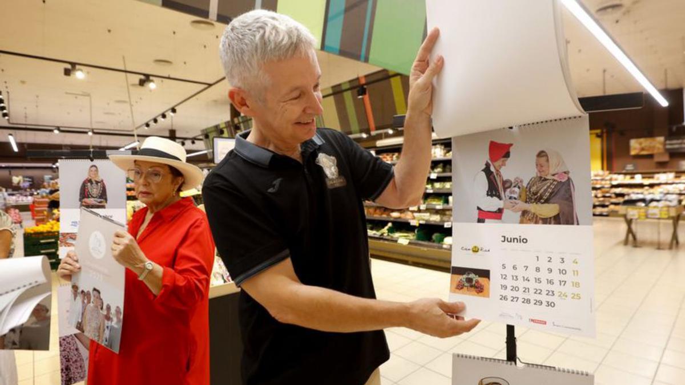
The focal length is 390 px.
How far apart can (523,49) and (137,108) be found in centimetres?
1553

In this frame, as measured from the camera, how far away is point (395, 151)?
8555 millimetres

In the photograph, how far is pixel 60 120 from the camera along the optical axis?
15789 millimetres

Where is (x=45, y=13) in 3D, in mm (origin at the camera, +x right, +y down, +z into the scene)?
(-4883, -2946, 6355)

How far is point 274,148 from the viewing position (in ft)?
3.74

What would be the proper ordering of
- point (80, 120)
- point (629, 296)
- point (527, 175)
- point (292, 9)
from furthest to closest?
1. point (80, 120)
2. point (629, 296)
3. point (292, 9)
4. point (527, 175)

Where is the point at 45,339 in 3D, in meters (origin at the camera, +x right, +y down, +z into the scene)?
(-0.57, 0.28, 0.74)

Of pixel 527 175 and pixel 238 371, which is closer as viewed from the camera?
pixel 527 175

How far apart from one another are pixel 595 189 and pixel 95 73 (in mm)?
18482

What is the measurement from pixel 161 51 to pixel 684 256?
11391 mm

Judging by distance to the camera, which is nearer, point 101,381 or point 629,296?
point 101,381

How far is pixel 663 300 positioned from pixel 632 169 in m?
13.6

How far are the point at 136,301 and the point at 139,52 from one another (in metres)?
8.16

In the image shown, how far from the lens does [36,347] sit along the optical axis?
0.72 m

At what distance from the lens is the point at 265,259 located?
94 centimetres

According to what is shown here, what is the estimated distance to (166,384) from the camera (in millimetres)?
1688

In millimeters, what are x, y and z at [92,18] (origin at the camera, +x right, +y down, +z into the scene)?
(-4238, -2955, 6562)

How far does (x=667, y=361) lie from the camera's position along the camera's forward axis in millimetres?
3539

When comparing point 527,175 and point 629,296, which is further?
point 629,296

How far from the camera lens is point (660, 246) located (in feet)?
28.0

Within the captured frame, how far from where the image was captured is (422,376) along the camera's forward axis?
343 centimetres

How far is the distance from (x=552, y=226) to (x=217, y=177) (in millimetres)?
870

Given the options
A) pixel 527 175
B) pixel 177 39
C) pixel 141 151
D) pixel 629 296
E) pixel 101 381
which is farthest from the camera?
pixel 177 39
